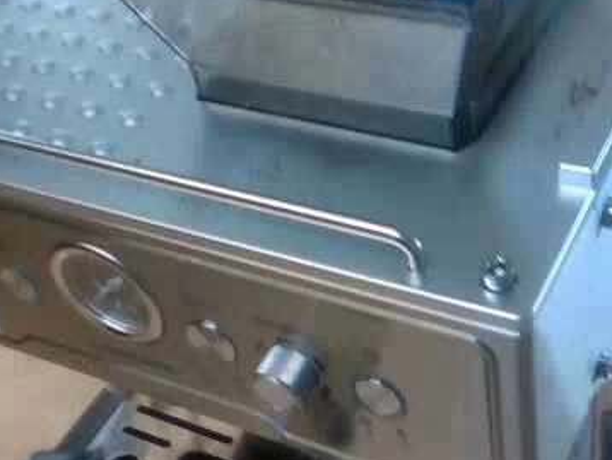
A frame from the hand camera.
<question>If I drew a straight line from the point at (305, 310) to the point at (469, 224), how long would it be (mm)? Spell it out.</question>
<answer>fifty-five millimetres</answer>
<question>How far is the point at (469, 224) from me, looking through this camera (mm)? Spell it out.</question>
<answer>two hundred ninety-eight millimetres</answer>
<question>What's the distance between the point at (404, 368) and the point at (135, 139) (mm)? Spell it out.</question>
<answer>one hundred twenty-two millimetres</answer>
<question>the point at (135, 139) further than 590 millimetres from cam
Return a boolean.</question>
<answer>false</answer>
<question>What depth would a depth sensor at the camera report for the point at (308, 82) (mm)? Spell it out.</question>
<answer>three hundred thirty-two millimetres</answer>
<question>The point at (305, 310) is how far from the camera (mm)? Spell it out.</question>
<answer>three hundred ten millimetres</answer>
